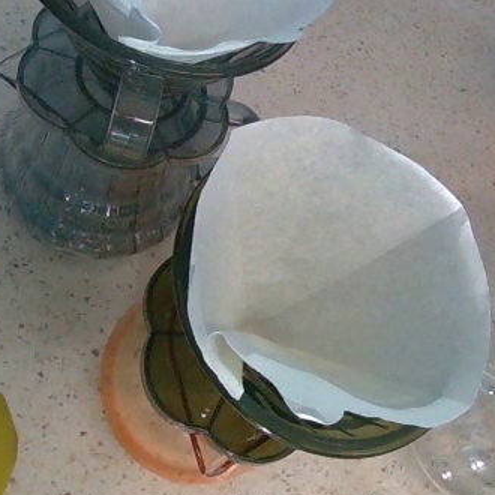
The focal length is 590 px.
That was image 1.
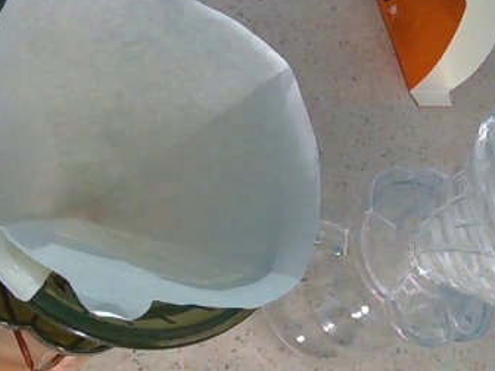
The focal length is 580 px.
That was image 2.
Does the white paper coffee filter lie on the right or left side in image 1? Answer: Right.
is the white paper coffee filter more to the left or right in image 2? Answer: Left.
